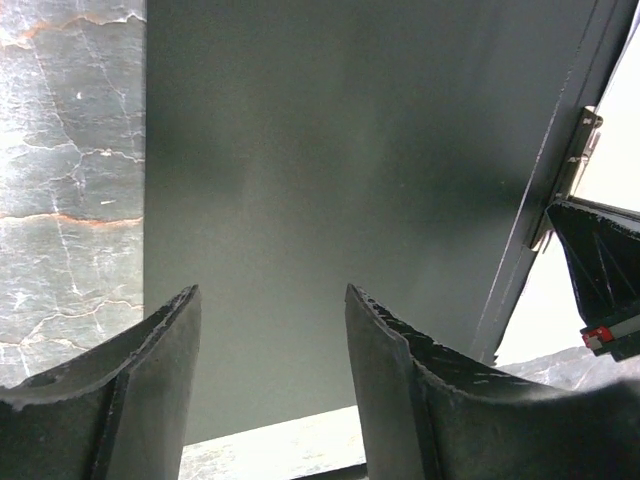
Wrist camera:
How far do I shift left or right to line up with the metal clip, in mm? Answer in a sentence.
I'd say 199 mm to the right.

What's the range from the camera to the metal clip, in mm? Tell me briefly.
Estimated at 275 mm.

